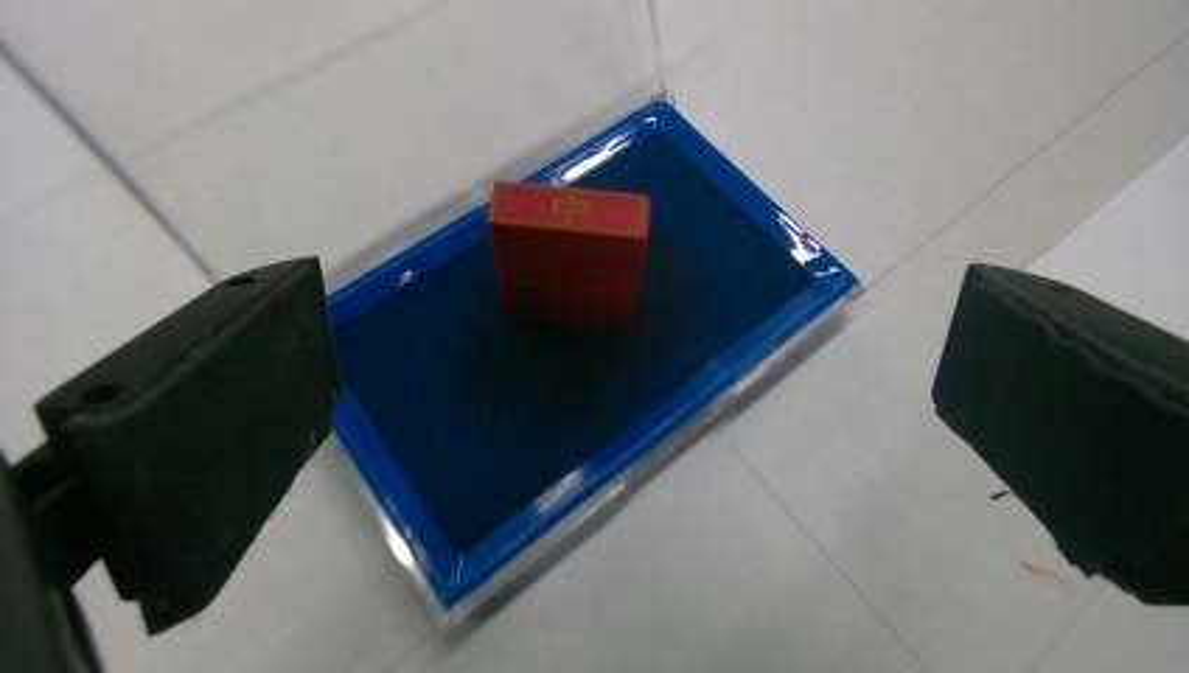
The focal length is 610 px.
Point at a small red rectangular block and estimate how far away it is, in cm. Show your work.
Position in the image: (567, 231)
Edges: (494, 248), (639, 261)
Size in the image = √((639 - 494)² + (261 - 248)²) = 146 px
Actual size ≈ 3.1 cm
Distance = focal length · actual size / size in the image = 610 · 3.1 / 146 = 13.0 cm
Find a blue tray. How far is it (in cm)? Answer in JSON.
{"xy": [506, 413], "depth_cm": 14.9}
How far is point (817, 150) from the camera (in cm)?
20.5
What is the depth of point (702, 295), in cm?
16.4
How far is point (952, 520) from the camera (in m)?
0.155
